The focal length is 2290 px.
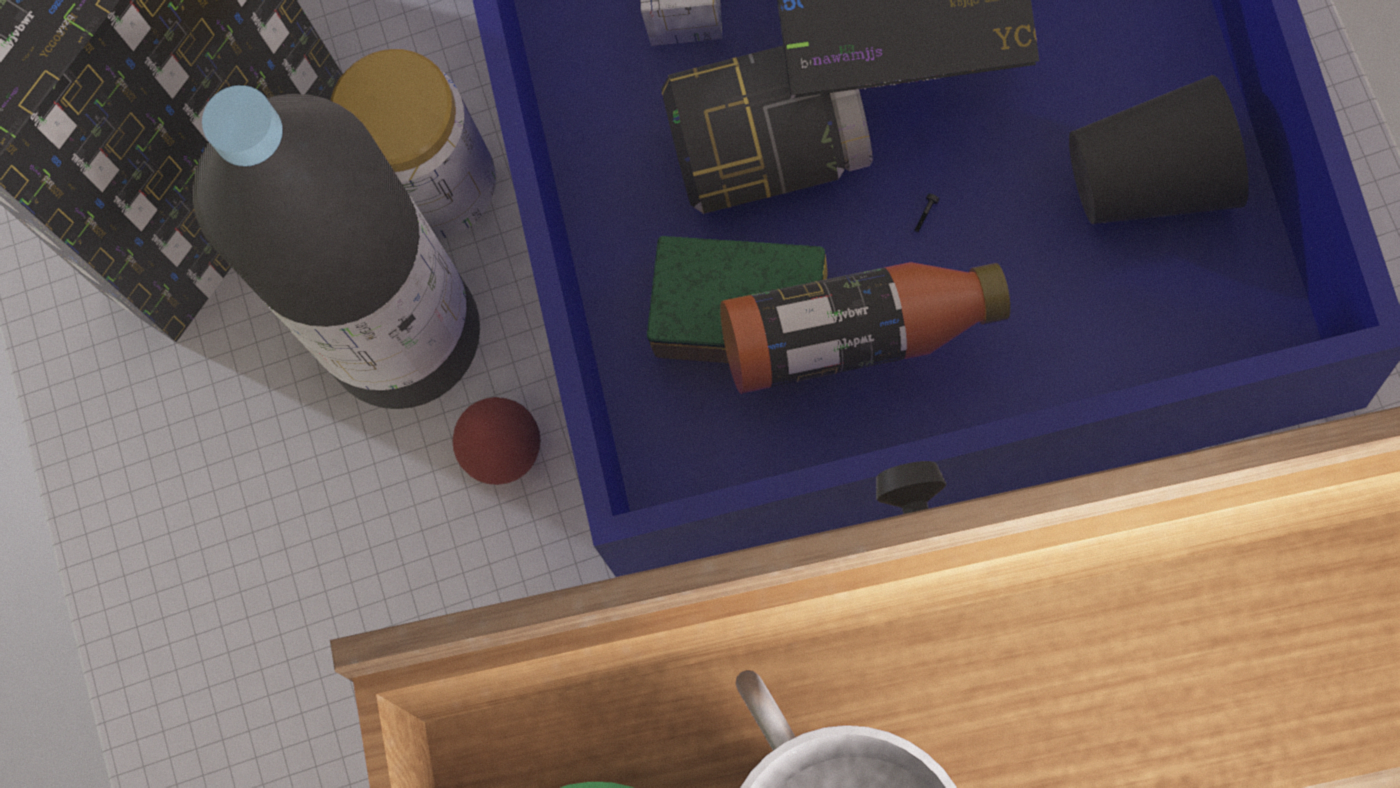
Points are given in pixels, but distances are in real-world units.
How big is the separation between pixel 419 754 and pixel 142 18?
377mm

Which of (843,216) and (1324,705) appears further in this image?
(843,216)

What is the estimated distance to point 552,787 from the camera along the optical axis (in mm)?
929

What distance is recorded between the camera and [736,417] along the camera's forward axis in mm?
1225

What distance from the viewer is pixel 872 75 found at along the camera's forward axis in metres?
1.175

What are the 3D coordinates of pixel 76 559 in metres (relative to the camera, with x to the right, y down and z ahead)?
(-0.339, 0.090, 1.243)

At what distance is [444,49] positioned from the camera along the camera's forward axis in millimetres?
1302

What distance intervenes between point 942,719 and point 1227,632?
4.71 inches

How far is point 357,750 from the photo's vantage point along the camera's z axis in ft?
3.938

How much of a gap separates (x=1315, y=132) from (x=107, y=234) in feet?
1.959

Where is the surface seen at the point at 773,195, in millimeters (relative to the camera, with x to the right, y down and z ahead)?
(39, -106, 1225)

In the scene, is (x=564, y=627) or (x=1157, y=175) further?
(x=1157, y=175)

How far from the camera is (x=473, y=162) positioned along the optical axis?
121.6cm

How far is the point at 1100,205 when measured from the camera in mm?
1185

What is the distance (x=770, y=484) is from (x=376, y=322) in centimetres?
20.7

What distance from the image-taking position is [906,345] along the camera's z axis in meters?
1.159

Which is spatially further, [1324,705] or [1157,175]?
[1157,175]
